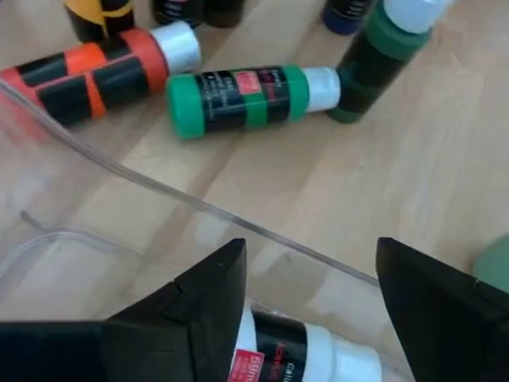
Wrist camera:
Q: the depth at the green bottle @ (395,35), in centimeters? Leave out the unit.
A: 16.9
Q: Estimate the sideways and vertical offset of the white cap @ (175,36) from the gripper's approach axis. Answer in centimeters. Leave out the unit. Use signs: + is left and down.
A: [+6.8, -7.0]
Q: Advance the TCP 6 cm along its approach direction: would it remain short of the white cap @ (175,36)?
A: Yes.
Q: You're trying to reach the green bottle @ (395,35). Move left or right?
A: right
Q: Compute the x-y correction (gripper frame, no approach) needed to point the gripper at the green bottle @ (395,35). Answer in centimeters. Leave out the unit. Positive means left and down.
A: [-4.7, -6.9]
